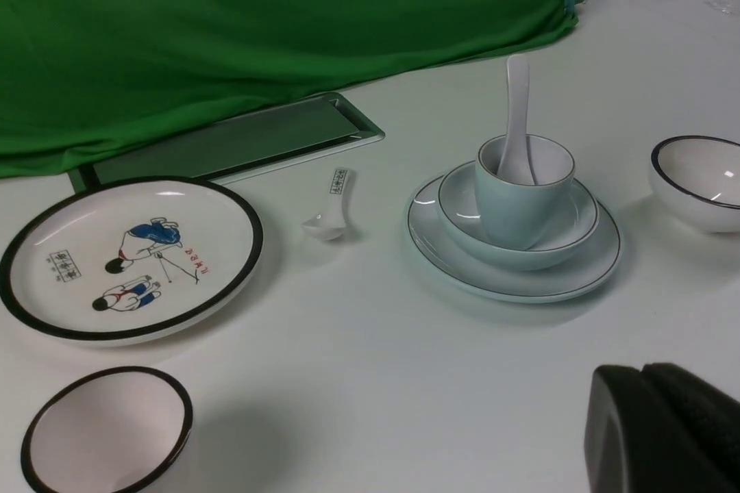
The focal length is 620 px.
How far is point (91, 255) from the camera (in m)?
0.495
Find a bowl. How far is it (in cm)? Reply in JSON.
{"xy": [719, 185], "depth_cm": 57.5}
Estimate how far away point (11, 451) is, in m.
0.375
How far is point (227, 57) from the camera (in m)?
0.645
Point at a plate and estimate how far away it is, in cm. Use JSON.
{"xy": [132, 259], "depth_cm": 49.5}
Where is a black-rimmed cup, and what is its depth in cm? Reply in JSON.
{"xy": [107, 437], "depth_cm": 33.8}
